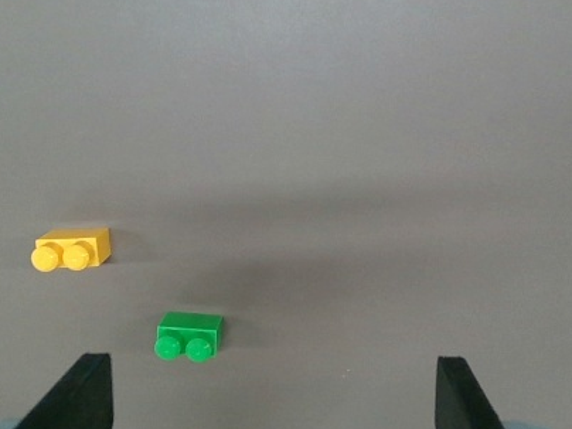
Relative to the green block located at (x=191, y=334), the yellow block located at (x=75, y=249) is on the left in the image.
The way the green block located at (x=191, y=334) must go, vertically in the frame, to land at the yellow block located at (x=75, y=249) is up.
